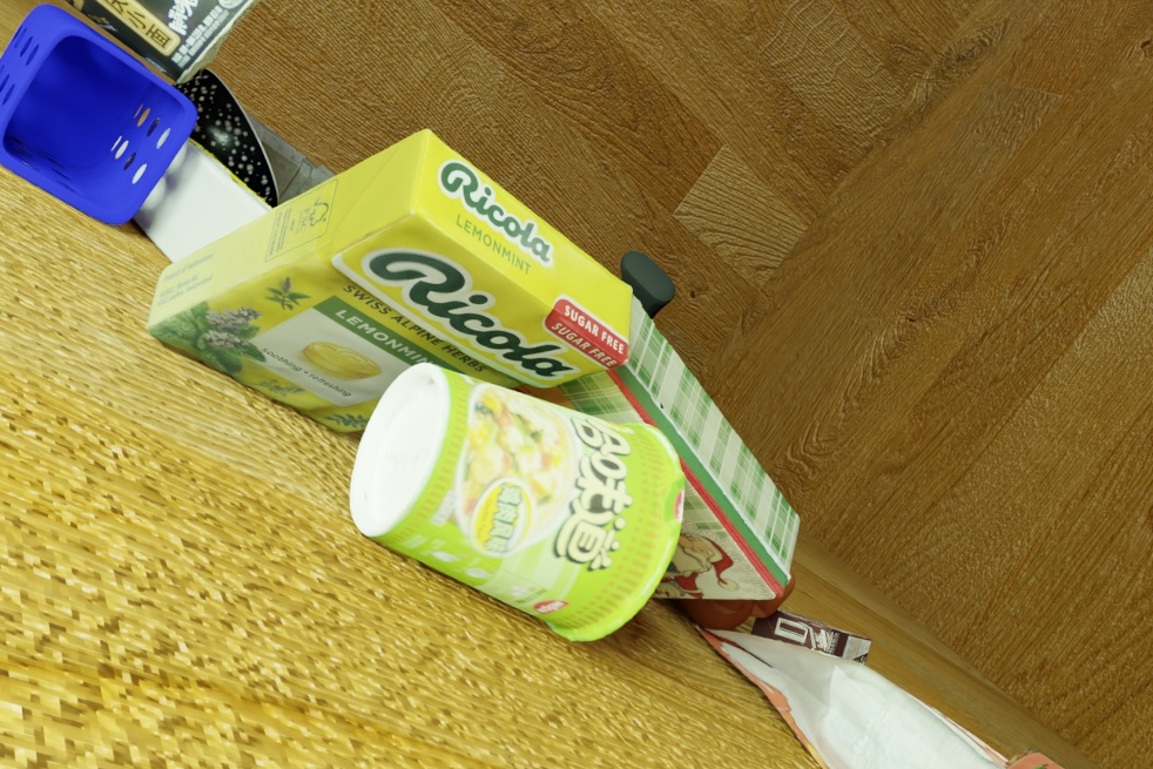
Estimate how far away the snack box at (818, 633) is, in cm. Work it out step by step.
Edge pixels: (755, 619), (869, 650)
Physical size: about 8.6 cm
Apparent size = sqrt((869 - 755)^2 + (650 - 619)^2) = 118 px
Focal length: about 1080 px
Depth = focal length * physical size / apparent size = 1080 * 8.6 / 118 = 78.7 cm
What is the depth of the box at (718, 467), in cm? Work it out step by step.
Edge pixels: (596, 373), (759, 600)
Physical size: about 14.3 cm
Apparent size = sqrt((759 - 596)^2 + (600 - 373)^2) = 279 px
Depth = focal length * physical size / apparent size = 1080 * 14.3 / 279 = 55.4 cm
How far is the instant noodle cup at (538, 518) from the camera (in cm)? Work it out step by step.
Edge pixels: (371, 415), (669, 563)
Physical size: about 13.5 cm
Apparent size = sqrt((669 - 371)^2 + (563 - 415)^2) = 333 px
Depth = focal length * physical size / apparent size = 1080 * 13.5 / 333 = 43.8 cm
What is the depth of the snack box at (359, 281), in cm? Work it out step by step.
Edge pixels: (149, 333), (567, 238)
Physical size: about 17.8 cm
Apparent size = sqrt((567 - 149)^2 + (333 - 238)^2) = 429 px
Depth = focal length * physical size / apparent size = 1080 * 17.8 / 429 = 44.8 cm
